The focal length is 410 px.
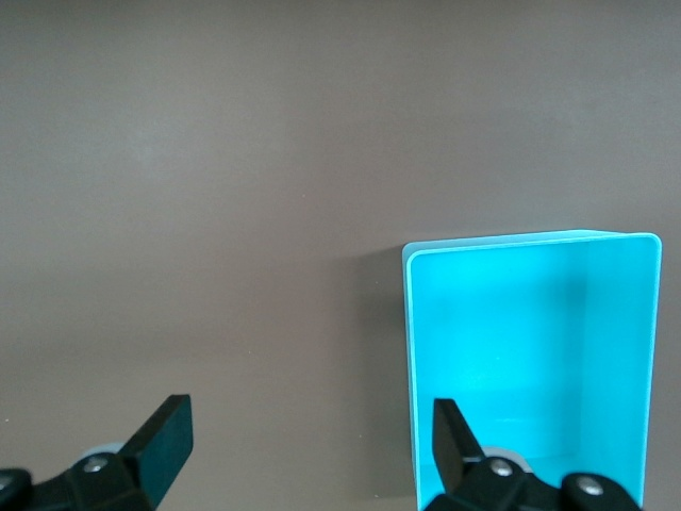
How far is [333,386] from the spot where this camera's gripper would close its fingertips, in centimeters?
37.5

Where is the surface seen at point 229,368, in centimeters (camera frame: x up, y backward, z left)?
(-14.1, -51.9, 14.4)

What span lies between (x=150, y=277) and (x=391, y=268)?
0.291 m

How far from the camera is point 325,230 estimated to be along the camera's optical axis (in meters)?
0.486

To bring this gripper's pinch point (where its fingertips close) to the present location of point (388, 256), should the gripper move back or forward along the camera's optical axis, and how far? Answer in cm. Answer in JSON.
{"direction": "forward", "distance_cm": 32.8}

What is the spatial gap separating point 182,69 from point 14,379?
44.4cm

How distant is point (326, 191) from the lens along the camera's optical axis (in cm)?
47.8

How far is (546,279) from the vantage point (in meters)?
0.497

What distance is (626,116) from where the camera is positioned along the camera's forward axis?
46.2 centimetres

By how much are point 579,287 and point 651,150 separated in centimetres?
17.6

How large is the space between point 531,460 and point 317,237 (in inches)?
16.13

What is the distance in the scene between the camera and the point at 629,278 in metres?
0.430

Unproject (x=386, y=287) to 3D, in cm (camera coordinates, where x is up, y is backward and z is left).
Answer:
(-3.7, -49.9, -5.3)

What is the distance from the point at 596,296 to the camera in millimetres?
486

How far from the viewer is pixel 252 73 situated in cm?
45.4

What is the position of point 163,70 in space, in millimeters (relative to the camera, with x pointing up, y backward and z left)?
(207, -453, 199)

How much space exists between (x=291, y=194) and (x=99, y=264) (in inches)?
9.79

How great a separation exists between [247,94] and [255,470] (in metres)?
0.475

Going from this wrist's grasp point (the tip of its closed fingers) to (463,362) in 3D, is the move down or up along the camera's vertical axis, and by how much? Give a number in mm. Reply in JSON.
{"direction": "down", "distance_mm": 73}

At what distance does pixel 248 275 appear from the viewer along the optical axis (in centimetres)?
49.7

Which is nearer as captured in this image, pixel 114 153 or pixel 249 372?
pixel 114 153

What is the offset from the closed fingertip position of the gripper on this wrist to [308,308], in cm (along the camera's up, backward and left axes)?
(-0.3, -34.0, 3.2)

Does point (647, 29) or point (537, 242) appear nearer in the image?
point (537, 242)

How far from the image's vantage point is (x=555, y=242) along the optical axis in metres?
0.395
